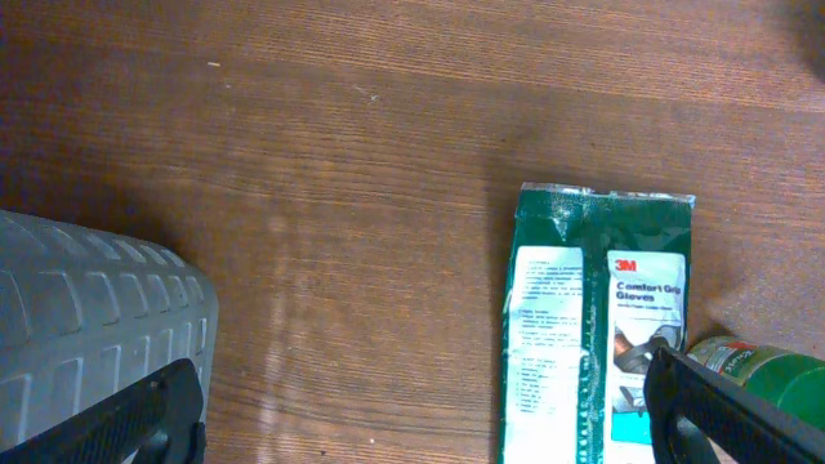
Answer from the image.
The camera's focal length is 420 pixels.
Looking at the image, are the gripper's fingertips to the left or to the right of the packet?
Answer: left
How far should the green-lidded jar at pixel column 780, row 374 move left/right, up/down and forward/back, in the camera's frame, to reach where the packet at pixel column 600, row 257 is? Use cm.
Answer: left by 7, then up by 6, then forward by 7
